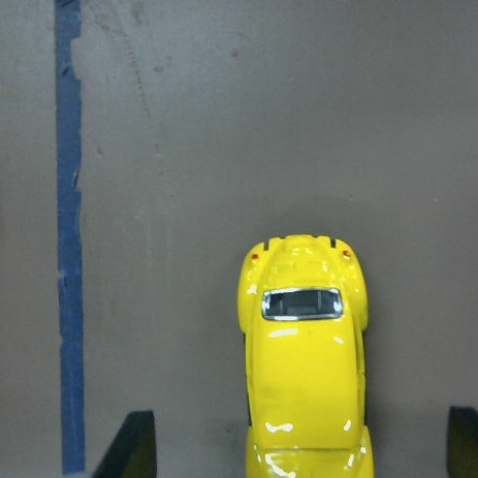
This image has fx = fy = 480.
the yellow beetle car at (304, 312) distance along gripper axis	0.005 m
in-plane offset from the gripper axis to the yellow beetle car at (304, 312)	Right by 0.002 m, up by 0.037 m
